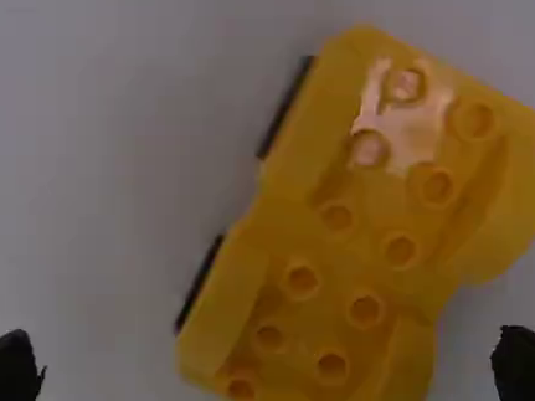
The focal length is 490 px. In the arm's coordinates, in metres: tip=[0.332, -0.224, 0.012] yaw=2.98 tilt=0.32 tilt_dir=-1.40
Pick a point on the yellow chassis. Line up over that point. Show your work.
Yellow chassis: at (361, 238)
Where the gripper would land: (275, 319)
Error right in the image ≈ 0.019 m
Error up in the image ≈ 0.019 m
Image right, in the arm's axes = (cos(yaw), sin(yaw)) = (cos(2.98), sin(2.98)) = (-0.987, 0.161)
Image up, in the arm's axes = (-sin(yaw), cos(yaw)) = (-0.161, -0.987)
Move = error right * image right + error up * image up = 0.019 * (-0.987, 0.161) + 0.019 * (-0.161, -0.987) = (-0.022, -0.016) m
Target = tip + move = (0.332, -0.224) + (-0.022, -0.016) = (0.310, -0.240) m
Length of the move = sqrt((-0.022)^2 + (-0.016)^2) = 0.027 m
Lined up before moving (within 0.02 m)? 0.027 >= 0.02, so no
